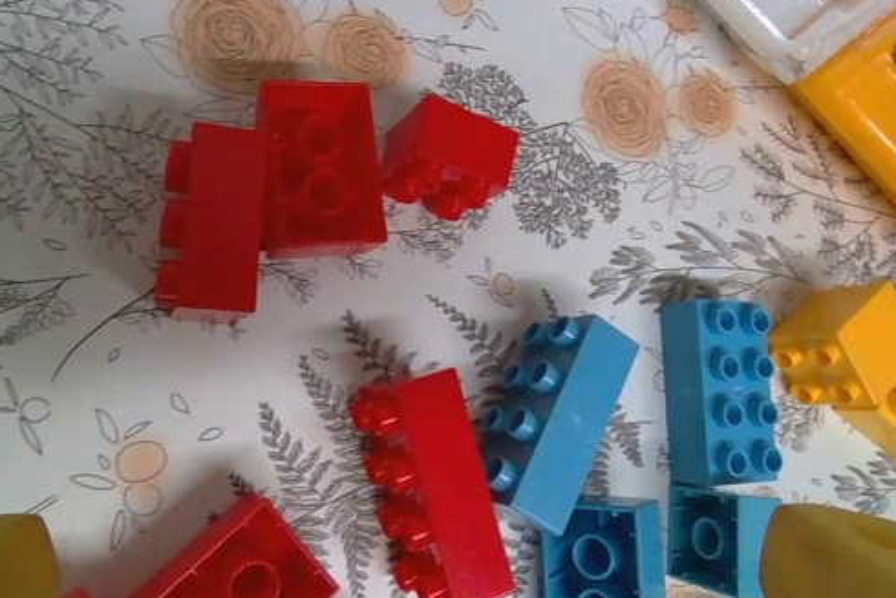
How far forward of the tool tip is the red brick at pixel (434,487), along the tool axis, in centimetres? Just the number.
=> 7.7
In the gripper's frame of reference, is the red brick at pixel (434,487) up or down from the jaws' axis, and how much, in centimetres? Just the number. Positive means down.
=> 6.0
